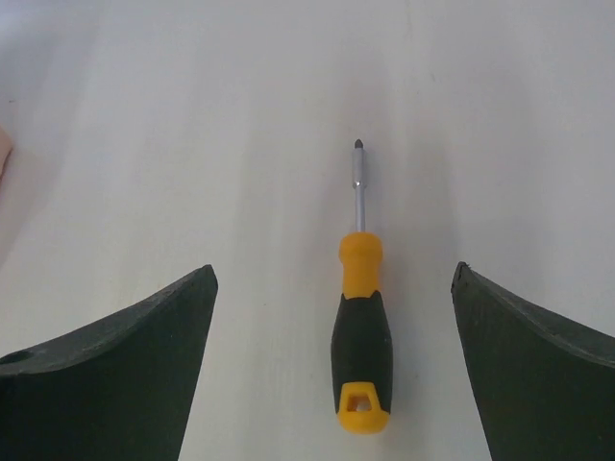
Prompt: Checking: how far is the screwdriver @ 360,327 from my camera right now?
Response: Roughly 20 centimetres

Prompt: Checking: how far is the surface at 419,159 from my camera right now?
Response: Roughly 27 centimetres

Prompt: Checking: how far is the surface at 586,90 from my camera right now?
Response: Roughly 26 centimetres

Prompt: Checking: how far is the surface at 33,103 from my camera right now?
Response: Roughly 42 centimetres

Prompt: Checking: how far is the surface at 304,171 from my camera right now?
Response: Roughly 29 centimetres

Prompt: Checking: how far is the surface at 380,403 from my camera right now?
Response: Roughly 18 centimetres

